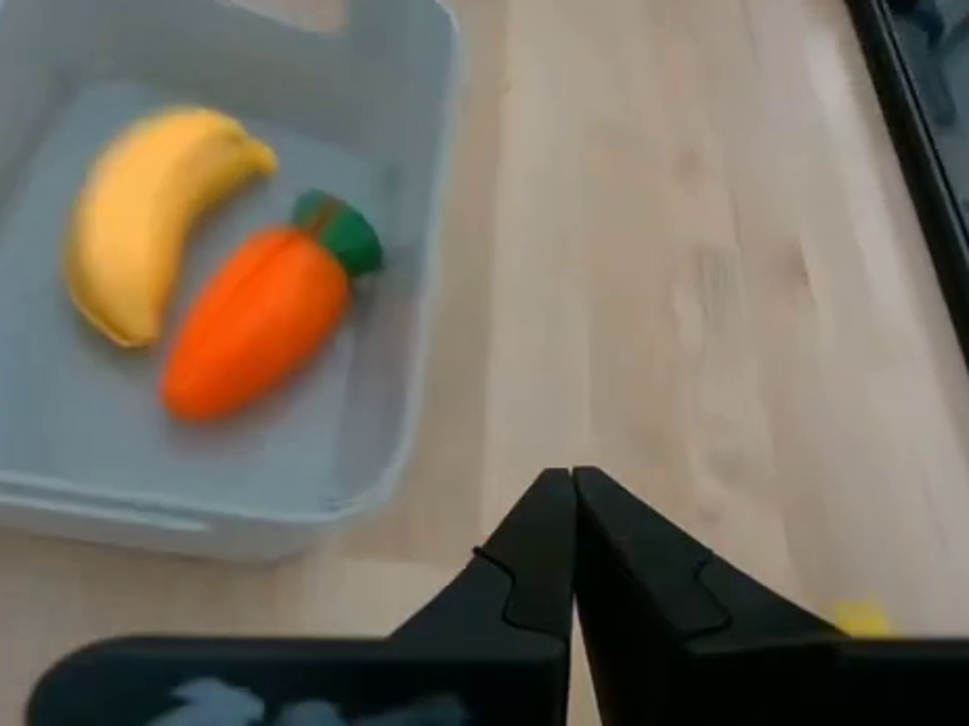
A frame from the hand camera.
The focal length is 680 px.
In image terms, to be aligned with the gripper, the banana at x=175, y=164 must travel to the right.
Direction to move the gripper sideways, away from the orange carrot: right.
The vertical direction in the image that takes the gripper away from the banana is down.
